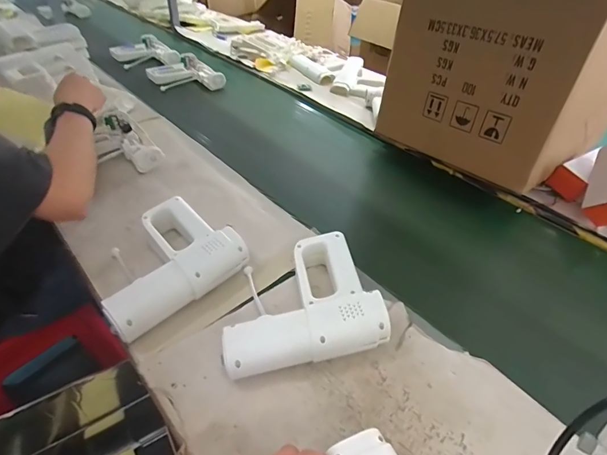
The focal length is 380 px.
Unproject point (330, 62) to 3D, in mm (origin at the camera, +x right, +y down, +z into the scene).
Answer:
(104, -636, 1445)

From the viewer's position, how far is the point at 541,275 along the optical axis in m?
0.80

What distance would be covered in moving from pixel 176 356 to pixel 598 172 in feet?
2.81

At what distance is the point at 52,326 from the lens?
84.2 centimetres

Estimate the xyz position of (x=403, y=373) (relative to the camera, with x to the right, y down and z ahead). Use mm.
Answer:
(129, 188, 484)

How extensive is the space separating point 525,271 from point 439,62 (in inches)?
18.84

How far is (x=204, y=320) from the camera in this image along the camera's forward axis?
1.784 feet

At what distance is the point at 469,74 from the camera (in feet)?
2.40

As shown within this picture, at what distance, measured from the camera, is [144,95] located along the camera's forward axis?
132.6 cm

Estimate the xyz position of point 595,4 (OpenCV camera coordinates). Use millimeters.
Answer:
(436, -333, 561)

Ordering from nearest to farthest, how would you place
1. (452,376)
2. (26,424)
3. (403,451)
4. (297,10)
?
(403,451), (452,376), (26,424), (297,10)

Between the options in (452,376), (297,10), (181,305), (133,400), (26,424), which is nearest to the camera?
(452,376)

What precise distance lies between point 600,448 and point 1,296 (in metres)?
0.87

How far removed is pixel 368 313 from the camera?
0.48 meters

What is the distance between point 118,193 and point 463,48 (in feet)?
2.46

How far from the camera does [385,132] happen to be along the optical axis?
92.2 centimetres

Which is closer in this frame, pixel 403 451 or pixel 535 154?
pixel 403 451

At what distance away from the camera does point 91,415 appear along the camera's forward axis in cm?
90.6

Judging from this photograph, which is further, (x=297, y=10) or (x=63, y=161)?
(x=297, y=10)

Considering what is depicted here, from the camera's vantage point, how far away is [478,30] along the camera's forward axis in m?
0.69

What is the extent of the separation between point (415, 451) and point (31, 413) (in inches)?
33.32

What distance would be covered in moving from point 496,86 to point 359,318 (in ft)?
1.73

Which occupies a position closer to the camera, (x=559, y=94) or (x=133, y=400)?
(x=559, y=94)
